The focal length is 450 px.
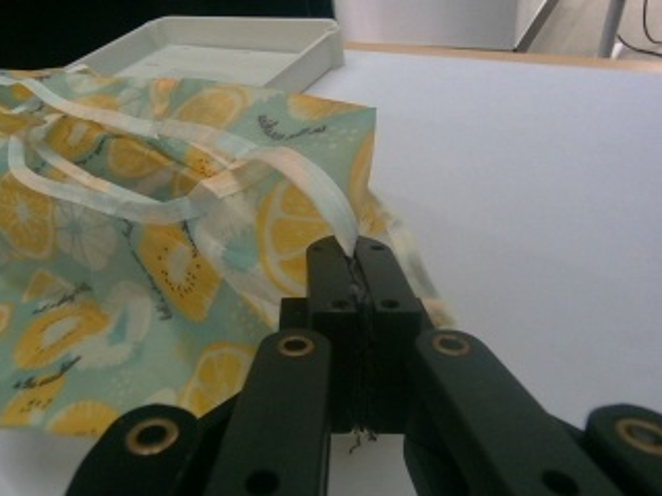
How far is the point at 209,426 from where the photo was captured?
6.1 centimetres

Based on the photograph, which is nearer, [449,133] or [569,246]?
[569,246]

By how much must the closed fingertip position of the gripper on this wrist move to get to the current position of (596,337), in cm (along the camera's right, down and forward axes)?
(12.5, 3.7, 11.0)

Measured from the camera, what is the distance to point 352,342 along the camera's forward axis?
0.082 metres

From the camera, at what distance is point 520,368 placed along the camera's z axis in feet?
0.717

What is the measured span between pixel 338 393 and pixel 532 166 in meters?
0.284

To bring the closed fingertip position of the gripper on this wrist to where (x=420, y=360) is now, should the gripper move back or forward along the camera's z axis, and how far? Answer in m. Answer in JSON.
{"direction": "back", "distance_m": 0.043}

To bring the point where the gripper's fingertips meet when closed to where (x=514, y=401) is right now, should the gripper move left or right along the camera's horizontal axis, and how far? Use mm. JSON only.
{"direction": "right", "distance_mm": 21}

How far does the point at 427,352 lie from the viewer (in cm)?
7.1

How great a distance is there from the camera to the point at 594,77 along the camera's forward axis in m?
0.381

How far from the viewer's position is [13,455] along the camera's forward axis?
0.228m

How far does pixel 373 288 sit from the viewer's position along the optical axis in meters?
0.089

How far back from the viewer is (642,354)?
21.4 centimetres

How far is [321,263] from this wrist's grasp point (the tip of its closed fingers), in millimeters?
11

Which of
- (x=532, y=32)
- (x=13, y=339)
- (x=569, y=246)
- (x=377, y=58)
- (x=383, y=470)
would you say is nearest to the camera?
(x=383, y=470)

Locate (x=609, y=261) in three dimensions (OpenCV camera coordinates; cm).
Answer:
(15.1, 0.7, 25.2)

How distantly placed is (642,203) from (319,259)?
25.5cm

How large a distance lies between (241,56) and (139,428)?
567 millimetres

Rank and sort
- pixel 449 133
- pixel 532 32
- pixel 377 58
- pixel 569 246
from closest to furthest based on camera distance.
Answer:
pixel 569 246 < pixel 449 133 < pixel 377 58 < pixel 532 32

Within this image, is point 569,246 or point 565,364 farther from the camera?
point 569,246

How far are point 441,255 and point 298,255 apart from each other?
0.506 feet

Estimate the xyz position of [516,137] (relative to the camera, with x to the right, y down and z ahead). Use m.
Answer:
(0.138, -0.083, 0.342)

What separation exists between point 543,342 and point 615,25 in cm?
171.2

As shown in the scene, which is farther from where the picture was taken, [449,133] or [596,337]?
[449,133]

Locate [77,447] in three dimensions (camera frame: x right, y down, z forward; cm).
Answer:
(-13.2, 10.4, 22.5)

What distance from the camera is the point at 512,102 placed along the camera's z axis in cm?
37.5

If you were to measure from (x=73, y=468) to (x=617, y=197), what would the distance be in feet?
1.126
